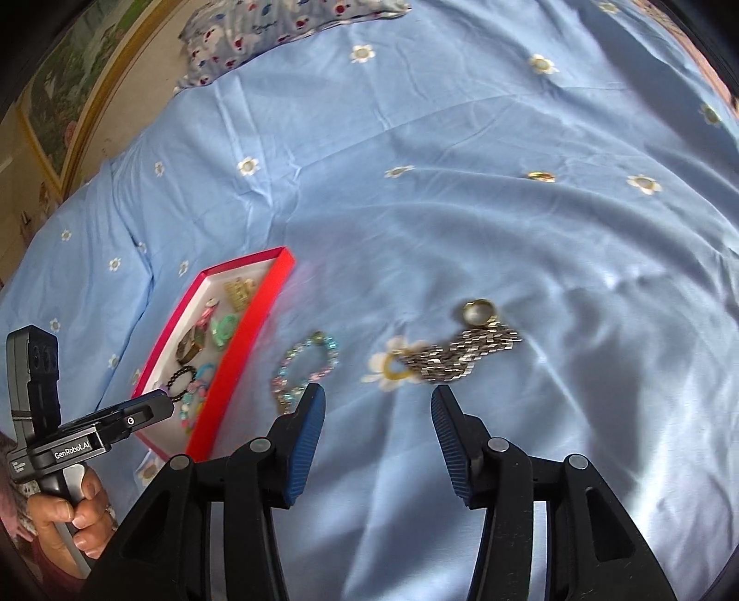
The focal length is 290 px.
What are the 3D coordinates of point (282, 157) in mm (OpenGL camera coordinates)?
(-186, 318, -482)

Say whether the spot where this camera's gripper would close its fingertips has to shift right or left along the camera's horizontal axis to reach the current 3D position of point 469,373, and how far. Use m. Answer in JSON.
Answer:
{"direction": "right", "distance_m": 0.057}

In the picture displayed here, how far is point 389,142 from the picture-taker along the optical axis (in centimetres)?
41.5

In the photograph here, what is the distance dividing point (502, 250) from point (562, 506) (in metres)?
0.196

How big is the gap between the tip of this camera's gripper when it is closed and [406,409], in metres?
0.048

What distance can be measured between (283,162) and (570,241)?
0.517m

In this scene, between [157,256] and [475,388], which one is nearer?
[475,388]

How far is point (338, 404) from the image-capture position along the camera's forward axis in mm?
191

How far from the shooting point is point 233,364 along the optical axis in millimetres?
256

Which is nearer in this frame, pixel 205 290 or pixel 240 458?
pixel 240 458

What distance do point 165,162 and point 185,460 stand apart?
0.795 metres

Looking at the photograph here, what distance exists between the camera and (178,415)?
265 mm

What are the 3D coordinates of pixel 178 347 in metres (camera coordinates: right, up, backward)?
(-0.290, -0.045, -0.343)

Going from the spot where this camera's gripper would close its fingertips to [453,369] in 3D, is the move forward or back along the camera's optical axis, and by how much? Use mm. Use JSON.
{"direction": "forward", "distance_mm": 43}

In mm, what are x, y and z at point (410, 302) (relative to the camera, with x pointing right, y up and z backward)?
(28, 12, -227)

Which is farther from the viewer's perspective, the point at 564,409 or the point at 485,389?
the point at 485,389

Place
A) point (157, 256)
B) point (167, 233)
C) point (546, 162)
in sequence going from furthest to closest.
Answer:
1. point (157, 256)
2. point (167, 233)
3. point (546, 162)

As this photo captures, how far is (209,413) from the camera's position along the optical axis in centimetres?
22.1

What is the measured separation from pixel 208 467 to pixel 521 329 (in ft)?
0.588

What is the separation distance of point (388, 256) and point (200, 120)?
59.4 centimetres

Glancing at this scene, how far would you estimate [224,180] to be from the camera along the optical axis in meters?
0.508

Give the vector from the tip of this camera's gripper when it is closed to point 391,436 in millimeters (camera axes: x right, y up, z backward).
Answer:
(8, -34, -28)

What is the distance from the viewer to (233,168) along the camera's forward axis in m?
0.490

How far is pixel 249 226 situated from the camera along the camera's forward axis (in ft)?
1.722

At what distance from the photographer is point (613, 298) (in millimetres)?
142

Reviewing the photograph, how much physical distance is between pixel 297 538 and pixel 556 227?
291 millimetres

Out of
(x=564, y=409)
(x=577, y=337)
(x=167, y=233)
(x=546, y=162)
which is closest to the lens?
(x=564, y=409)
